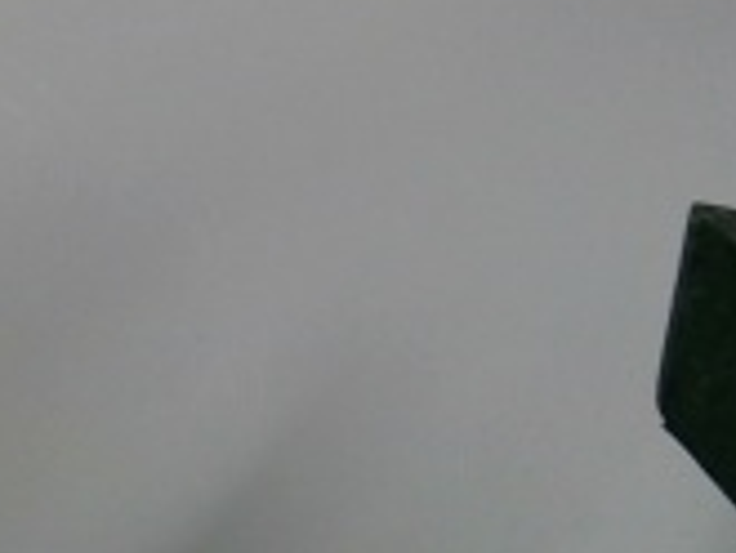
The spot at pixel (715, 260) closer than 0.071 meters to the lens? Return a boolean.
false

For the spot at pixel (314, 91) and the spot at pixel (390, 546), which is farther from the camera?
the spot at pixel (314, 91)

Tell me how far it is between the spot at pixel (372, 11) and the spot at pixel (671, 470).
0.13 meters

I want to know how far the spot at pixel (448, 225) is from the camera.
0.21 meters

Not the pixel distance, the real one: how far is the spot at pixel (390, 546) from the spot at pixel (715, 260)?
0.08 meters

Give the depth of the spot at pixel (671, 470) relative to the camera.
0.18 meters

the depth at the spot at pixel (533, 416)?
0.18 meters

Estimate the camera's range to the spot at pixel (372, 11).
0.24 meters

